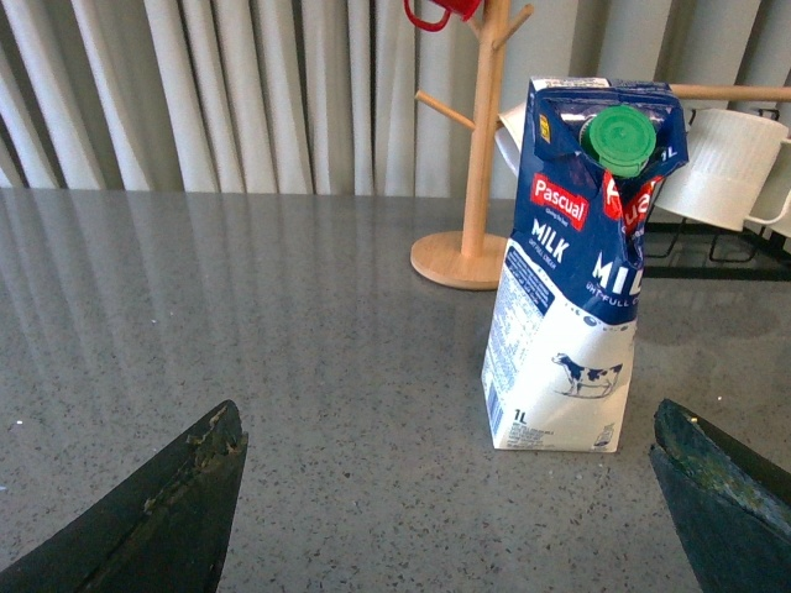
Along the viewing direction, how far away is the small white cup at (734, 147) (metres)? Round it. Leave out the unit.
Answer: 0.44
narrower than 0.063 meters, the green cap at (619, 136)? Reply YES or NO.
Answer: YES.
